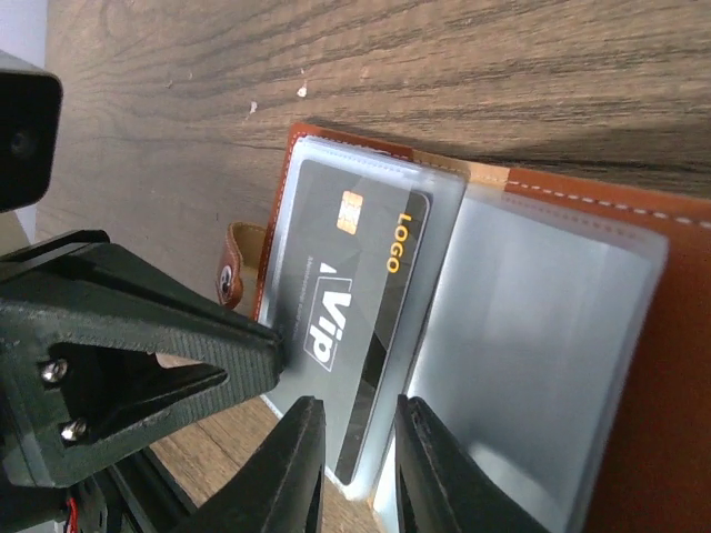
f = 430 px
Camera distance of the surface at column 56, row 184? 435 millimetres
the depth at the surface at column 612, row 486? 84 millimetres
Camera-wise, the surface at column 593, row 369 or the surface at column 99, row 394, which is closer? the surface at column 593, row 369
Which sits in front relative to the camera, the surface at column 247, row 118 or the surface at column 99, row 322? the surface at column 99, row 322
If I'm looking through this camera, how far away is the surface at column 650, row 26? 85 millimetres
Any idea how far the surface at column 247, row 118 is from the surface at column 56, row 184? 356 millimetres
